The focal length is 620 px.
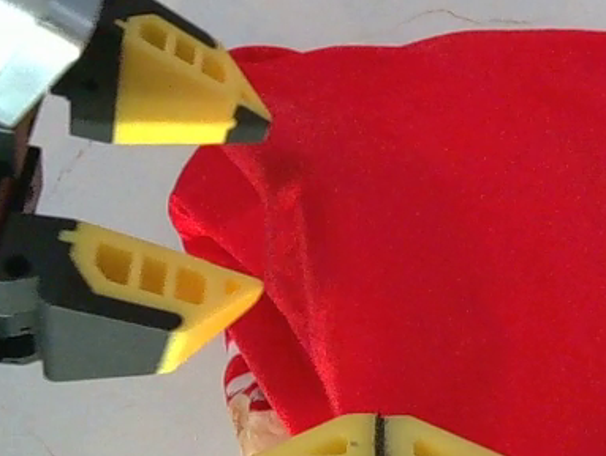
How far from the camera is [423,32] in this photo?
14.80 inches

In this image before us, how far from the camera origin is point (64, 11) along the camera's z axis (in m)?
0.134

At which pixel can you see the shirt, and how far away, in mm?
(584, 241), 234 mm

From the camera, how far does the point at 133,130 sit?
24.5cm

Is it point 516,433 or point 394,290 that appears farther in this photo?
point 394,290

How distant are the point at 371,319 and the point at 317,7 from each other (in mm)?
271

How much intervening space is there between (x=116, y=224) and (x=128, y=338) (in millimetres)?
286

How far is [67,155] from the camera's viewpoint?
51.7 centimetres

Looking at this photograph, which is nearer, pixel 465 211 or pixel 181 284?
pixel 181 284

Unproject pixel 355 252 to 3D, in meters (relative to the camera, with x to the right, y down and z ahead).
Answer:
(0.023, 0.010, 0.266)

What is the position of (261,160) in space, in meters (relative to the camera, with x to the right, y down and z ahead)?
(-0.019, -0.033, 0.307)

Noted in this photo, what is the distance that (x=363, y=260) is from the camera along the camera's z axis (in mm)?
262

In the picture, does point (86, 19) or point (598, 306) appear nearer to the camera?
point (86, 19)

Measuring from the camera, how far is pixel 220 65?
23.4cm

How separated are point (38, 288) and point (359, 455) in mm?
111

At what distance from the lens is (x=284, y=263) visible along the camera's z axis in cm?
28.2

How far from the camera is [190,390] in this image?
350 mm

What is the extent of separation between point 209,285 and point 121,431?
21.2 cm
